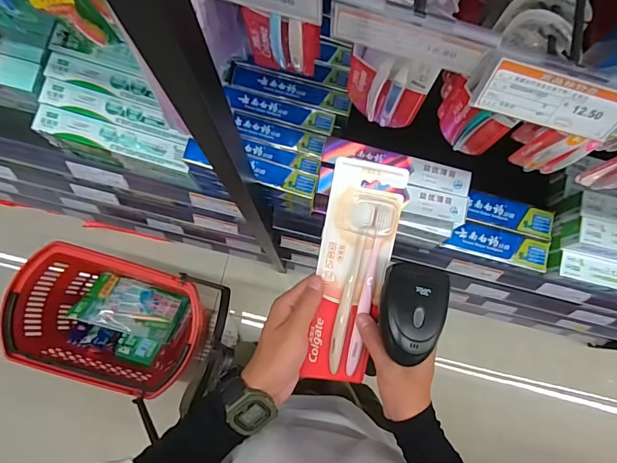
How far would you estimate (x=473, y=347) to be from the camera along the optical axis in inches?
67.66

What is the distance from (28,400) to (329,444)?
1547 millimetres

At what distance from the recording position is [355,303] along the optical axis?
41.3cm

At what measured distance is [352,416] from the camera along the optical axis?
1.814 ft

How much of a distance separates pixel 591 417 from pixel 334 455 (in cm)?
157.4

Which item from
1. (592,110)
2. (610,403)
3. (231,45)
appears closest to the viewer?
(592,110)

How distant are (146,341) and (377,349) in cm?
99.8

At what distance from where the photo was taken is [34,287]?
3.855ft

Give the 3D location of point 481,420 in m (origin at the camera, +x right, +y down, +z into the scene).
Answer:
(0.756, 0.826, 1.669)

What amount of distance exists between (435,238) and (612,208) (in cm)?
29.0

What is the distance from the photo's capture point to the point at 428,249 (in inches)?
28.14

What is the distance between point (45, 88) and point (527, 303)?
111.7cm

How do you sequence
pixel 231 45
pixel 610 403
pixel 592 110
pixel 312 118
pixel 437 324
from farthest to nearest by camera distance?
1. pixel 610 403
2. pixel 312 118
3. pixel 231 45
4. pixel 437 324
5. pixel 592 110

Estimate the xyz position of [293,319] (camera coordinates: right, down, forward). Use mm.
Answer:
(-13, 85, 393)

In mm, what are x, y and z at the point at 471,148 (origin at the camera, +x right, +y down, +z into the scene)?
(188, -94, 472)

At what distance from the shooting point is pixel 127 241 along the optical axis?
1533 millimetres

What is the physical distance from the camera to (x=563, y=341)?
1.57 m

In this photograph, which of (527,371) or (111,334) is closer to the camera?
(111,334)

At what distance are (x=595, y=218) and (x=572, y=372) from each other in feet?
4.09

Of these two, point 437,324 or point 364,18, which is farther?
point 437,324

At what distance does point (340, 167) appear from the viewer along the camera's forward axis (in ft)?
1.29

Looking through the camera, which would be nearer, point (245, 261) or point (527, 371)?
point (245, 261)

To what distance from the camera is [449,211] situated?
0.58m
